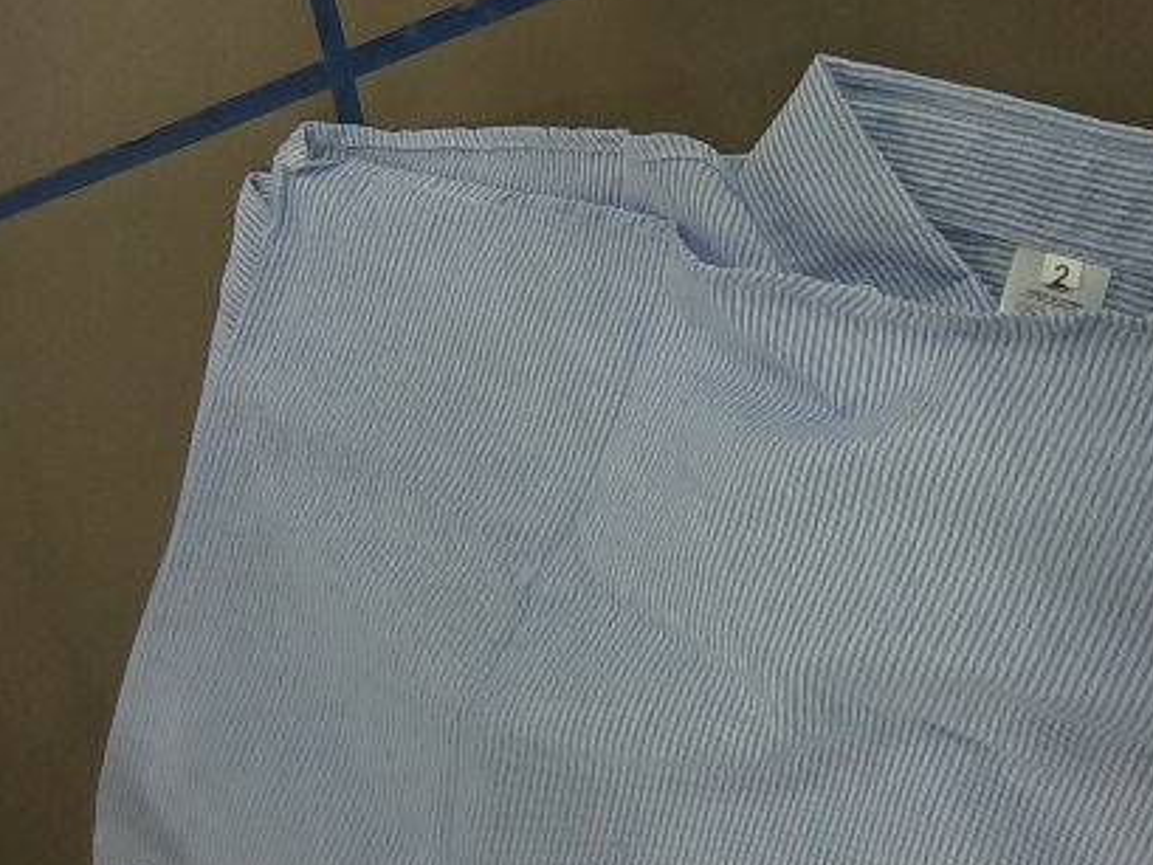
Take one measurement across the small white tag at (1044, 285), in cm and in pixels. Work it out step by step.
Actual span ≈ 2.4 cm
Edges: (1009, 277), (1099, 298)
Span in pixels = sqrt((1099 - 1009)^2 + (298 - 277)^2) = 92 px
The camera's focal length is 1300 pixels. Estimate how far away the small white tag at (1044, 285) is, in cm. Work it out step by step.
Depth = focal length * actual span / span in pixels = 1300 * 2.4 / 92 = 33.9 cm
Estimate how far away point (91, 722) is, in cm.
49.1
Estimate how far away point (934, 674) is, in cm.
33.8
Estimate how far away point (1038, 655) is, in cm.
32.4
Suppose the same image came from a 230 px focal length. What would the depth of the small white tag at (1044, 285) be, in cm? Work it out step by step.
Depth = focal length * actual span / span in pixels = 230 * 2.4 / 92 = 6.0 cm
